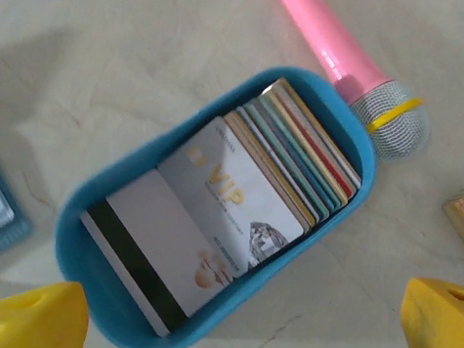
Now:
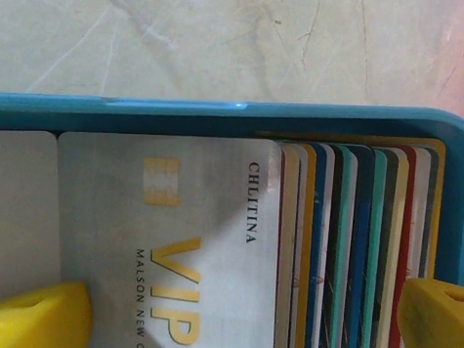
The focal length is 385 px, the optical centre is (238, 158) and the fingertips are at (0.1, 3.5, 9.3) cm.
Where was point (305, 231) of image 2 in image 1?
[250, 137]
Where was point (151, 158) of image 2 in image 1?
[188, 151]
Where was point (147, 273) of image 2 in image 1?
[212, 188]
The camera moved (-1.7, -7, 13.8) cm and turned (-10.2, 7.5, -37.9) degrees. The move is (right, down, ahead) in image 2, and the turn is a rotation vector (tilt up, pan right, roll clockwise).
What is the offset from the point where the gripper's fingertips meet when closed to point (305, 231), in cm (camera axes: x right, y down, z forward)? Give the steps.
In image 1: (250, 137)
Lens distortion: small
Without the rotation = (250, 137) rotated by (10.2, -7.5, 37.9) degrees = (236, 68)
Shift in y = 68 - 231 = -163 px
Pixels from centre = 68 - 158 = -90 px
Depth = (focal length × move down - pixels from centre × move ahead) / shift = (385 × (-7) - (-90) × 13.8) / (-163) = (-2695 - (-1242)) / (-163) = -1453 / (-163) = 8.9 cm
Right of the camera = (x - centre x) × depth / focal length = (305 - 238) × 8.9 / 385 = 1.5 cm
Down from the camera = (y - centre y) × depth / focal length = (231 - 158) × 8.9 / 385 = 1.7 cm
Offset = (right, down, depth) - fingertips = (1.5, 1.7, 8.9) - (0.1, 3.5, 9.3) = (1.4, -1.8, -0.4) cm
Would closing now pinch that exact spot? maybe
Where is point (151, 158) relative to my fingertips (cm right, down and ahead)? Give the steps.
In image 1: (188, 151)
Lens distortion: small
Without the rotation = (188, 151) rotated by (10.2, -7.5, 37.9) degrees = (176, 38)
Shift in y = 38 - 158 = -120 px
Pixels from centre = 38 - 158 = -120 px
Depth = (focal length × move down - pixels from centre × move ahead) / shift = (385 × (-7) - (-120) × 13.8) / (-120) = (-2695 - (-1656)) / (-120) = -1039 / (-120) = 8.7 cm
Right of the camera = (x - centre x) × depth / focal length = (151 - 238) × 8.7 / 385 = -2.0 cm
Down from the camera = (y - centre y) × depth / focal length = (158 - 158) × 8.7 / 385 = 0.0 cm
Offset = (right, down, depth) - fingertips = (-2.0, 0.0, 8.7) - (0.1, 3.5, 9.3) = (-2.1, -3.5, -0.6) cm
Would closing now pinch that exact spot? no
